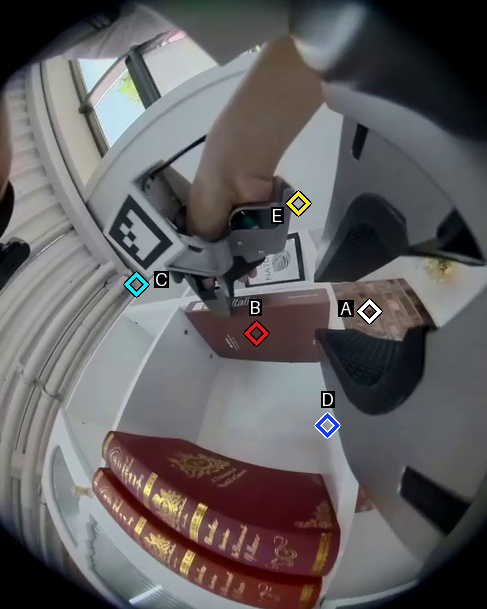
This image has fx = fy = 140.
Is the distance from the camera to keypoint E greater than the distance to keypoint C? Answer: no
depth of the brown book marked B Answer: 24.5 centimetres
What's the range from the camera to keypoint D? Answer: 23.5 centimetres
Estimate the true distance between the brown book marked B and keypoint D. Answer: 27.6 centimetres
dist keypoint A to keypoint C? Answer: 151.7 centimetres
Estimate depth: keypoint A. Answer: 45.8 centimetres
